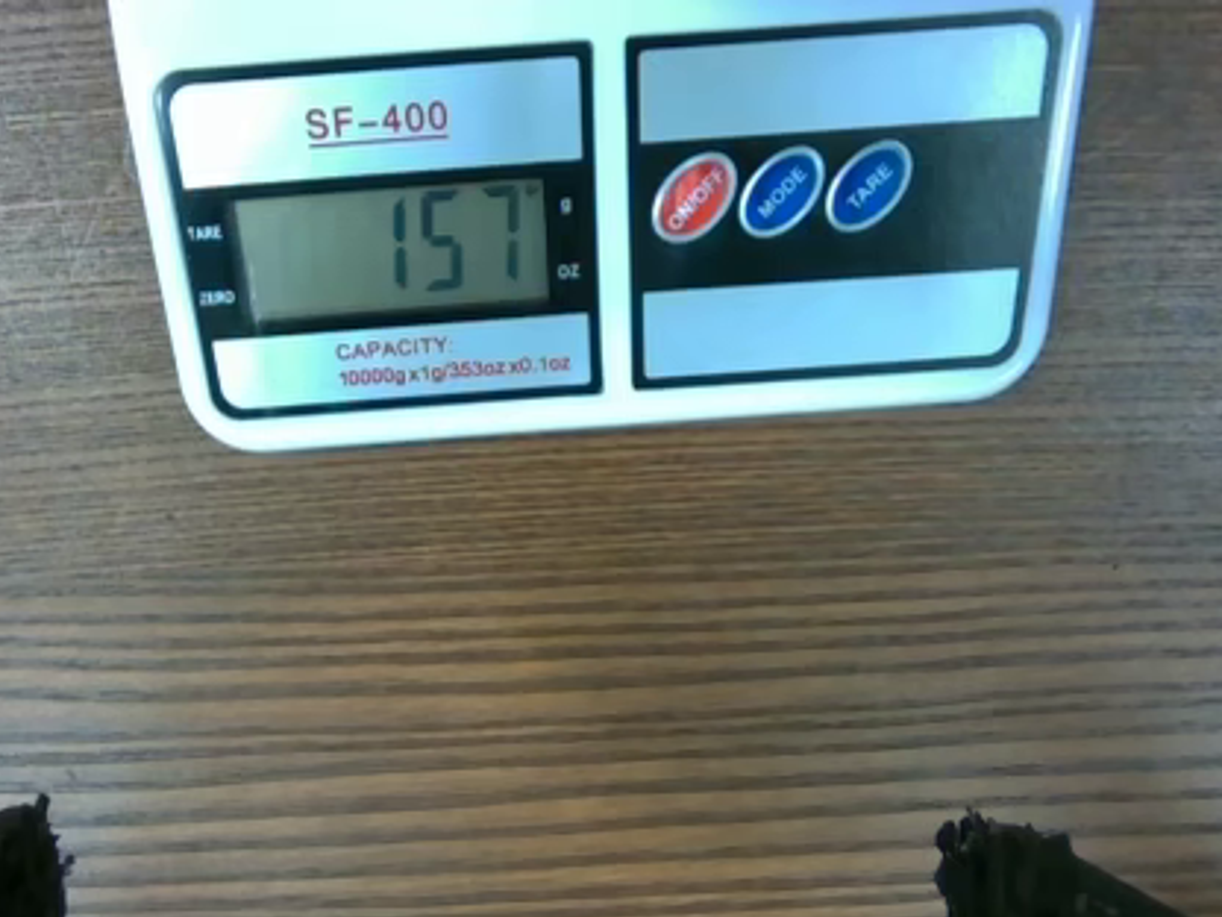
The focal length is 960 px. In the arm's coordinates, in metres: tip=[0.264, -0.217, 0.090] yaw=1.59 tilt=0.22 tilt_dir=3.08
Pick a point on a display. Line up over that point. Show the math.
Display: pixel (400, 251)
Spot straight below the gripper: (513, 579)
Error right in the picture ≈ -0.019 m
Error up in the picture ≈ 0.063 m
Picture right, in the arm's axes = (cos(yaw), sin(yaw)) = (cos(1.59), sin(1.59)) = (-0.019, 1.000)
Picture up, in the arm's axes = (-sin(yaw), cos(yaw)) = (-1.000, -0.019)
Move = error right × picture right + error up × picture up = -0.019 × (-0.019, 1.000) + 0.063 × (-1.000, -0.019) = (-0.063, -0.020) m
New position = tip + move = (0.264, -0.217) + (-0.063, -0.020) = (0.201, -0.237) m
Length of the move = √((-0.063)² + (-0.020)²) = 0.066 m
Lined up to begin with (within 0.02 m)? 0.066 ≥ 0.02, so no
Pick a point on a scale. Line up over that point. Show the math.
Scale: pixel (544, 216)
Spot straight below the gripper: (513, 579)
Error right in the picture ≈ 0.004 m
Error up in the picture ≈ 0.069 m
Picture right, in the arm's axes = (cos(yaw), sin(yaw)) = (cos(1.59), sin(1.59)) = (-0.019, 1.000)
Picture up, in the arm's axes = (-sin(yaw), cos(yaw)) = (-1.000, -0.019)
Move = error right × picture right + error up × picture up = 0.004 × (-0.019, 1.000) + 0.069 × (-1.000, -0.019) = (-0.069, 0.003) m
New position = tip + move = (0.264, -0.217) + (-0.069, 0.003) = (0.195, -0.214) m
Length of the move = √((-0.069)² + 0.003²) = 0.069 m
Lined up to begin with (within 0.02 m)? 0.069 ≥ 0.02, so no
